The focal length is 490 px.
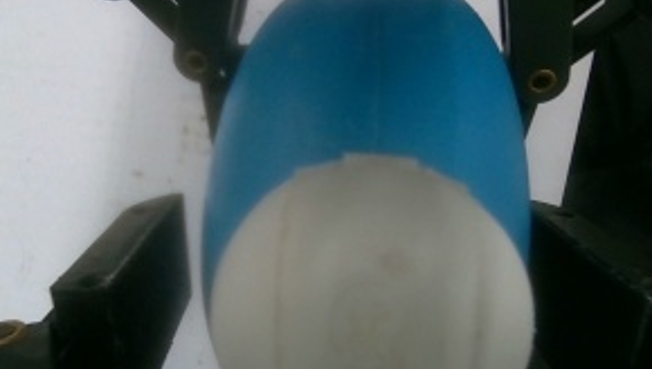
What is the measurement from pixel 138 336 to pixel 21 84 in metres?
0.328

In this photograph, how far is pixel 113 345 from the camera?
0.224 feet

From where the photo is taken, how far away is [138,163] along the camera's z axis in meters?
0.333

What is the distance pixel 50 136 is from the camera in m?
0.332

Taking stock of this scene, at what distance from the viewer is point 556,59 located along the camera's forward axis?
7.8 cm

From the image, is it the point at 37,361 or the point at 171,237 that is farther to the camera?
the point at 171,237

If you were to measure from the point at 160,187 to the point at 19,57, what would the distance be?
0.443 ft

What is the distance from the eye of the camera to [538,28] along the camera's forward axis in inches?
2.92

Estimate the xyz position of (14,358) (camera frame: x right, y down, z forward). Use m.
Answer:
(-0.040, 0.022, 0.059)

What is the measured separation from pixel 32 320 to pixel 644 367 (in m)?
0.372

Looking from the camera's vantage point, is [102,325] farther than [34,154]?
No

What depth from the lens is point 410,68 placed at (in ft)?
0.234

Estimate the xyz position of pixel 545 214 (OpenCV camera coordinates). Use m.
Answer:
(0.039, 0.005, 0.088)

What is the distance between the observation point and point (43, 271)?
331mm

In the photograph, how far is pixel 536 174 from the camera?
1.114 feet

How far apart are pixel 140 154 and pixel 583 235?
30.5cm

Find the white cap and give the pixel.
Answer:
(372, 302)

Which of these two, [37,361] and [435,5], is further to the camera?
[435,5]
